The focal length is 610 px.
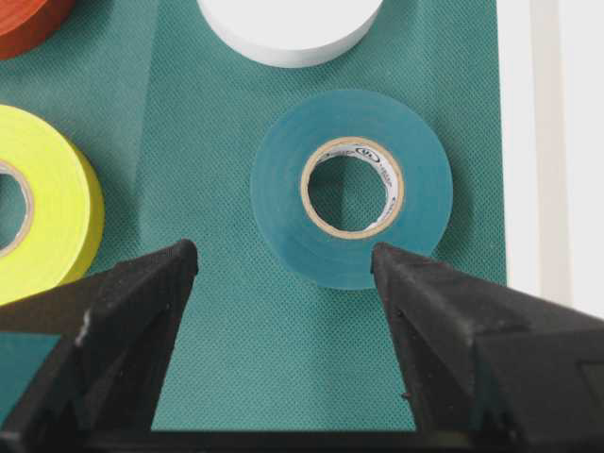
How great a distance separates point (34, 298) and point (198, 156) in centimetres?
13.6

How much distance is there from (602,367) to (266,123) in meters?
0.17

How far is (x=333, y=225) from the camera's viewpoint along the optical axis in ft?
0.76

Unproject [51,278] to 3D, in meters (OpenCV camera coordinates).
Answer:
(-0.082, 0.015, 0.205)

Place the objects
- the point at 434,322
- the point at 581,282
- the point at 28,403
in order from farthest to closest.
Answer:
1. the point at 581,282
2. the point at 434,322
3. the point at 28,403

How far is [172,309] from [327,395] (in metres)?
0.11

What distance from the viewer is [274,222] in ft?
0.70

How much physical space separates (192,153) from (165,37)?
0.05 meters

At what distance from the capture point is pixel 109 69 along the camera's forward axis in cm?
23.4

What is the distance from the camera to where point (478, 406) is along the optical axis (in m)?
0.09

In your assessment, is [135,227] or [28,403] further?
[135,227]

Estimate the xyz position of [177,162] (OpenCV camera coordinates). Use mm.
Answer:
(-45, -27, 232)

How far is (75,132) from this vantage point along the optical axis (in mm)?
231

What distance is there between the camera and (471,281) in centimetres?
11.6

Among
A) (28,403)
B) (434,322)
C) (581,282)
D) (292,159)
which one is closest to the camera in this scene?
(28,403)

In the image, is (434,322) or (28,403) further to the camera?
(434,322)

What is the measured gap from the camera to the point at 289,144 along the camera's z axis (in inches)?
8.54

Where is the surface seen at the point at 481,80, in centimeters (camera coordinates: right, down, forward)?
(7.3, -6.1, 24.3)

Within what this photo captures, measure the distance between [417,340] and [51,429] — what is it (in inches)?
3.01

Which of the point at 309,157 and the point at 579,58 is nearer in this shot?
the point at 309,157

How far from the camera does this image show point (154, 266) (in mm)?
126

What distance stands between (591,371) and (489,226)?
0.16m

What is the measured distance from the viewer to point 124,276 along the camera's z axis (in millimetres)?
118
